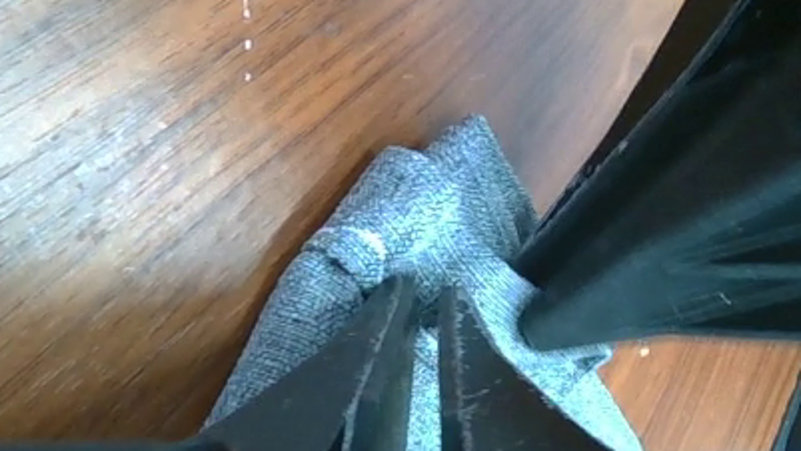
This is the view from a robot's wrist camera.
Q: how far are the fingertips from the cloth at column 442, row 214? 1.7 cm
